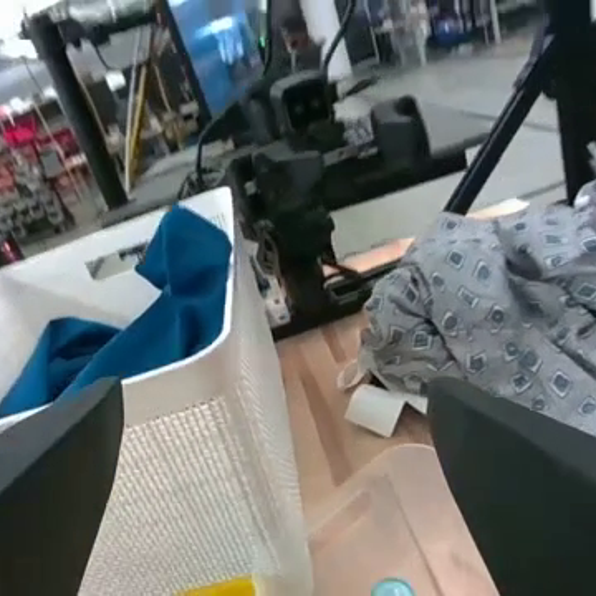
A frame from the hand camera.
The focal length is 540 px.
Question: What's the sideways correction so the jaws line up with the blue cloth at pixel (197,245) (m)? Reply in plain English.
Answer: The lateral offset of the blue cloth at pixel (197,245) from the gripper fingertips is 0.033 m left.

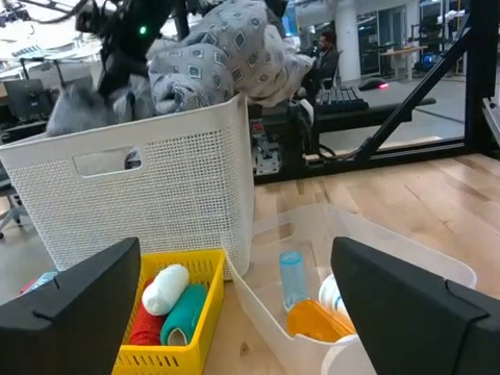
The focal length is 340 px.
Question: What's the sideways correction so the jaws line up with the yellow tray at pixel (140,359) (m)? Reply in plain English.
Answer: The lateral offset of the yellow tray from the gripper fingertips is 0.066 m left.

